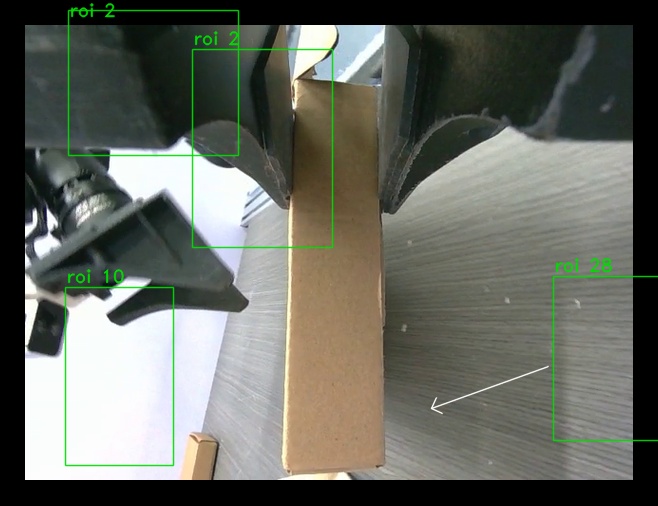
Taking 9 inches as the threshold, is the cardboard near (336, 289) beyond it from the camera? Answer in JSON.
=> {"value": false}
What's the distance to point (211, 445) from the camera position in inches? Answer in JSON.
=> {"value_in": 21.3}
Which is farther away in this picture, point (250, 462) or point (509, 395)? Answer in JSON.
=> {"value": "point (250, 462)"}
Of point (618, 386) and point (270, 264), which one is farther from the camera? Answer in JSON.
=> {"value": "point (270, 264)"}
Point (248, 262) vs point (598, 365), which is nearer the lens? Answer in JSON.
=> {"value": "point (598, 365)"}
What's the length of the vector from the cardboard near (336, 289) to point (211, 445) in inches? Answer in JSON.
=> {"value_in": 20.9}
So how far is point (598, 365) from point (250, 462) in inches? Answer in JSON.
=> {"value_in": 15.8}
